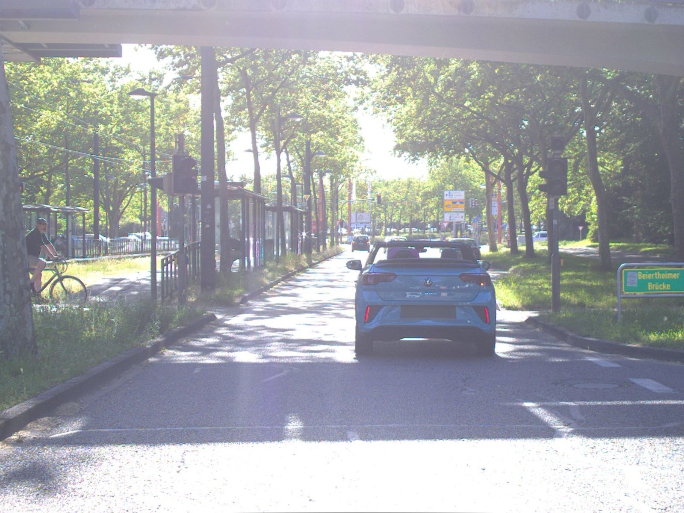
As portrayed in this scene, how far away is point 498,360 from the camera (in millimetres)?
17694

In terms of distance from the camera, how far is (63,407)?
40.3 ft

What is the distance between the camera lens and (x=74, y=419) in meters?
12.0

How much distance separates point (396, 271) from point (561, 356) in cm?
256

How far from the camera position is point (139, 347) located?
17253 mm

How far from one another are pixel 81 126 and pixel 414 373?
197ft

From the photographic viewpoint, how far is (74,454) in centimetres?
1001

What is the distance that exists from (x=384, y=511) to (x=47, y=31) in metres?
20.5

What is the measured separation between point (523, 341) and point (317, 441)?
11125 mm

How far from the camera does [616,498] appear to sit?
27.1ft

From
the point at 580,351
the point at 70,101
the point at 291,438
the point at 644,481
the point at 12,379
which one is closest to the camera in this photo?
the point at 644,481

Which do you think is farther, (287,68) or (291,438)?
(287,68)

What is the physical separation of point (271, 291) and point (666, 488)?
27.7m

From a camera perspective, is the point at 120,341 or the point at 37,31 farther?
the point at 37,31

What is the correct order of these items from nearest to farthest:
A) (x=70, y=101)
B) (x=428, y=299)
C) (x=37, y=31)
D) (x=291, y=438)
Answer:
(x=291, y=438) < (x=428, y=299) < (x=37, y=31) < (x=70, y=101)

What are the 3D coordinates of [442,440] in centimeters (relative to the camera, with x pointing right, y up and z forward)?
(72, -131, 1050)

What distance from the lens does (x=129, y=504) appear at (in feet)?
27.3

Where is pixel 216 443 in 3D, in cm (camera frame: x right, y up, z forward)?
(-91, -134, 1062)

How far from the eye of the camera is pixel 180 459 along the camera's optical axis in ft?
32.3

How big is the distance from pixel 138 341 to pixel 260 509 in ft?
32.3

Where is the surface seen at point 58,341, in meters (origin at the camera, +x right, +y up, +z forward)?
(-3.29, -0.98, 17.04)

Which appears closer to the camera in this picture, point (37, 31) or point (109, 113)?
point (37, 31)

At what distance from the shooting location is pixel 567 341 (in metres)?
21.0
